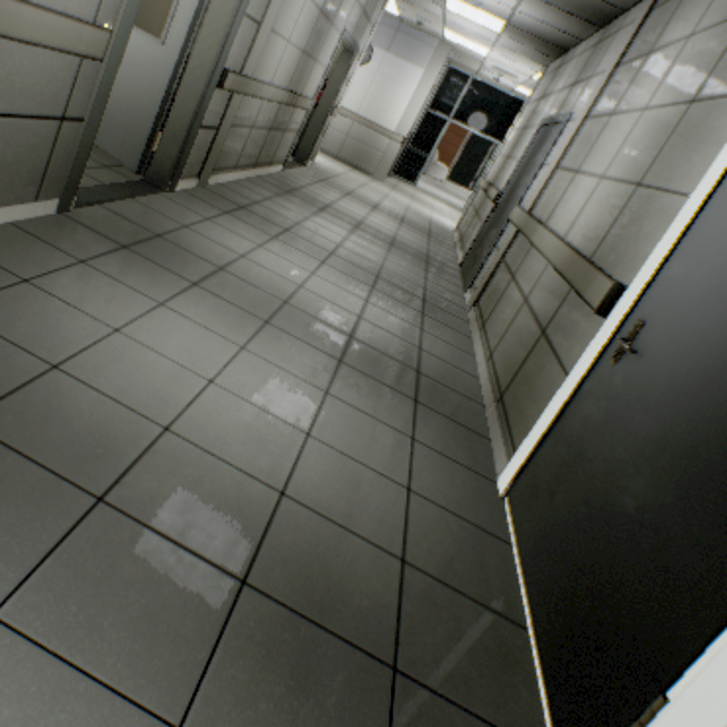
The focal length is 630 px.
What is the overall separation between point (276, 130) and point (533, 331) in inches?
199

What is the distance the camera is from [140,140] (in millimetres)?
5057

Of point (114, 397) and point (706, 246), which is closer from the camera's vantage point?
point (114, 397)

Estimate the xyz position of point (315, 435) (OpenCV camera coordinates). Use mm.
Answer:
(-235, 310, 2883)

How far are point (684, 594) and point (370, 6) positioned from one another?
32.4ft

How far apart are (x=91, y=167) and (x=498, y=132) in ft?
47.1

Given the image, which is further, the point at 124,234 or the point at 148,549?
the point at 124,234

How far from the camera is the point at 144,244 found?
3.88 meters

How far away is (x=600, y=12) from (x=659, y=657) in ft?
23.2

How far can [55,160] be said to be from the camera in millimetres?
3351

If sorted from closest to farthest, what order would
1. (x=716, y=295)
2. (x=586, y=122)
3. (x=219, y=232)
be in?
(x=716, y=295) < (x=219, y=232) < (x=586, y=122)

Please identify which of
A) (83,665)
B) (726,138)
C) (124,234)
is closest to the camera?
(83,665)

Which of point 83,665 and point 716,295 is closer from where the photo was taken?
point 83,665

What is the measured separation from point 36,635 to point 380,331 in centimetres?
345

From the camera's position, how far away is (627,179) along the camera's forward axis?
152 inches

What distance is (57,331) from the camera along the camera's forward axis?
8.32ft

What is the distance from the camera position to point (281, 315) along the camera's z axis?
13.1ft

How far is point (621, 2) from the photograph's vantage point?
20.6 ft

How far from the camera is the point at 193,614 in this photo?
1.73 m

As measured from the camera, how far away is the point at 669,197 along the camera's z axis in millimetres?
3155

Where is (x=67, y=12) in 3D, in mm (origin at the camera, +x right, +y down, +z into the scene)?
(-1457, -1731, 2780)

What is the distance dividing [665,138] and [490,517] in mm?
2298

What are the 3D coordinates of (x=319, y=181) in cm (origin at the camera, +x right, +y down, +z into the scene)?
(-76, -302, 1006)
